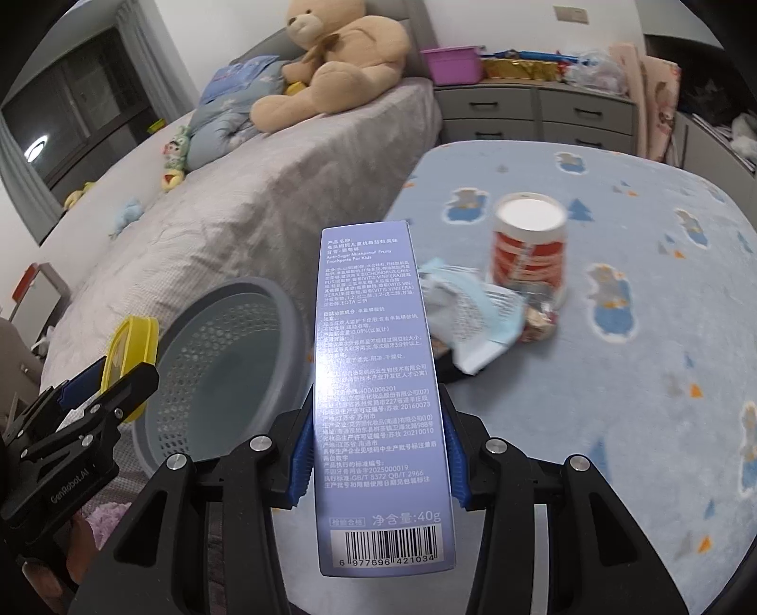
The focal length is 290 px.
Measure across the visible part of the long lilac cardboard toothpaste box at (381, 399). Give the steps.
True span: about 4.2 cm
Endpoints: (314, 405), (438, 395)
Span in pixels = sqrt((438 - 314)^2 + (405 - 395)^2) = 124 px
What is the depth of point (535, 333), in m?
0.182
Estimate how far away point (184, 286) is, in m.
0.397
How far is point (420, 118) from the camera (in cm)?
92.9
